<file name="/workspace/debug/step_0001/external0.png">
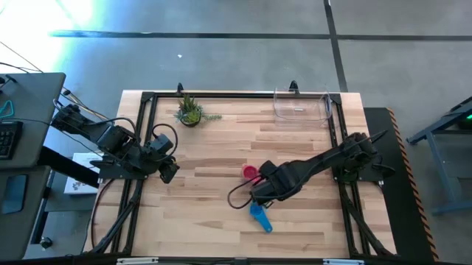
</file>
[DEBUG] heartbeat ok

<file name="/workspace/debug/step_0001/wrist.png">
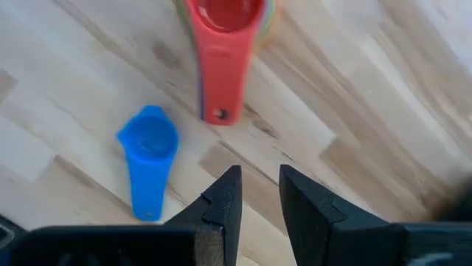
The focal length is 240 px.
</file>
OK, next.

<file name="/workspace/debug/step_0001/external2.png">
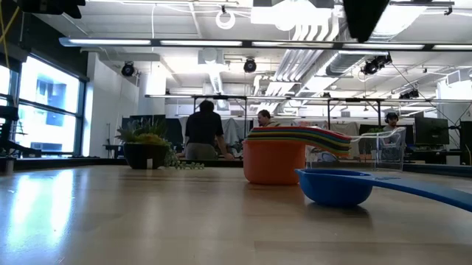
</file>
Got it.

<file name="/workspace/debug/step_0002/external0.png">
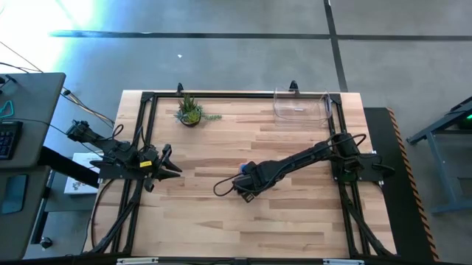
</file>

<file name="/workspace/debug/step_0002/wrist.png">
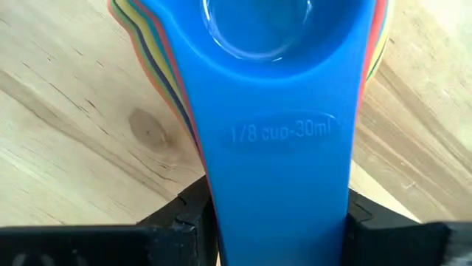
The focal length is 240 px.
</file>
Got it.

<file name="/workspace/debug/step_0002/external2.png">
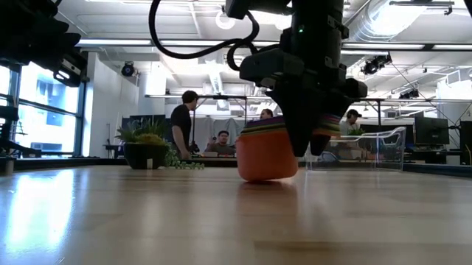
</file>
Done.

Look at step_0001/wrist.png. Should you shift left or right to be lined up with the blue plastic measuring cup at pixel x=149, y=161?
Confirmed: left.
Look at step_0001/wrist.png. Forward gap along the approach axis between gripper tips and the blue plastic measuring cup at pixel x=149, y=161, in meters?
Close to 0.122 metres.
